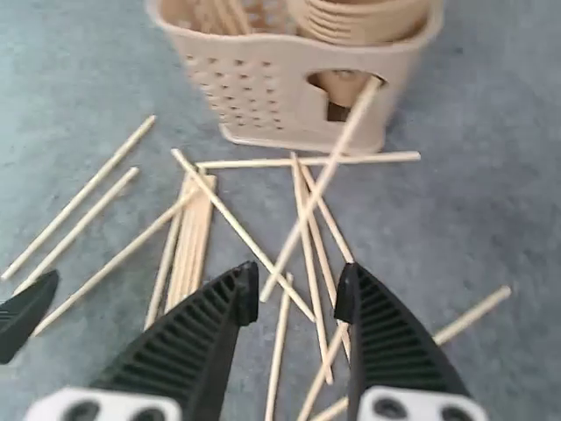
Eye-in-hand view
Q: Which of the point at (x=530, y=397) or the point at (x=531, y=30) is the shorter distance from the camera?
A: The point at (x=530, y=397).
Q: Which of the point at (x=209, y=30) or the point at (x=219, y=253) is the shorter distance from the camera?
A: The point at (x=209, y=30).
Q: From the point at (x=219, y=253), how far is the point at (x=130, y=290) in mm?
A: 81 millimeters.
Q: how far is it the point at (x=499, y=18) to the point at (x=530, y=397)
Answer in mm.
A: 324 millimeters.
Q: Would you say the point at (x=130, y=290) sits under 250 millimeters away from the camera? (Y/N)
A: N.
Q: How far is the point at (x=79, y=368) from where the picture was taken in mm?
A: 325 millimeters.
